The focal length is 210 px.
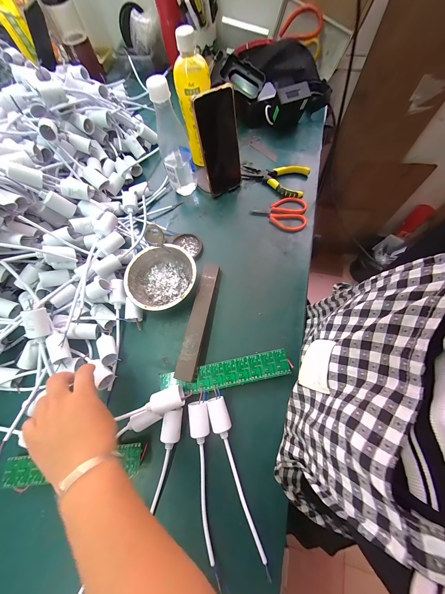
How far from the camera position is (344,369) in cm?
21.5

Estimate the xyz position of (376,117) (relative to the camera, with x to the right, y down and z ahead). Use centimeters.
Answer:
(43.6, -50.6, 59.7)

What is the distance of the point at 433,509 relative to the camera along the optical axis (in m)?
0.136

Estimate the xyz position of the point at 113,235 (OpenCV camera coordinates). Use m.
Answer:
(-0.200, -0.112, 0.389)

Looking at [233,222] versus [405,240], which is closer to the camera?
[233,222]

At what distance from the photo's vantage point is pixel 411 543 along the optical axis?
12.7cm

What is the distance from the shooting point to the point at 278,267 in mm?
410

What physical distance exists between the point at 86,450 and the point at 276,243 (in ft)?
1.376

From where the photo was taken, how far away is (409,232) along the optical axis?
898mm

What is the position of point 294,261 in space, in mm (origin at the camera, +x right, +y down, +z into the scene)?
(140, -68, 409)

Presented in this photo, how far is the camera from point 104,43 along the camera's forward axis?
0.638 metres

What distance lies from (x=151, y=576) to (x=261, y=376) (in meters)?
0.220

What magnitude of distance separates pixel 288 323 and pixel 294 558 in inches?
17.12

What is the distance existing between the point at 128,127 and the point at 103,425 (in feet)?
2.086

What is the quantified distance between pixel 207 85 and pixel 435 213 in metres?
0.964

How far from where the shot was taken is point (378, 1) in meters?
0.361

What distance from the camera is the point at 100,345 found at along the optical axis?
35.1 centimetres

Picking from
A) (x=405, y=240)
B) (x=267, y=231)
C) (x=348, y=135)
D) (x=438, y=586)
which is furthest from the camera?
(x=405, y=240)

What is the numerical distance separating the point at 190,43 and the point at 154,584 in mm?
644

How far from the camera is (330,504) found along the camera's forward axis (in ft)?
0.591

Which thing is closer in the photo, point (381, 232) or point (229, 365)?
point (229, 365)

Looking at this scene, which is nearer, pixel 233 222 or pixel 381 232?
pixel 233 222

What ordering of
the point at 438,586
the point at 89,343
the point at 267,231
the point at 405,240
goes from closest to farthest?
the point at 438,586, the point at 89,343, the point at 267,231, the point at 405,240
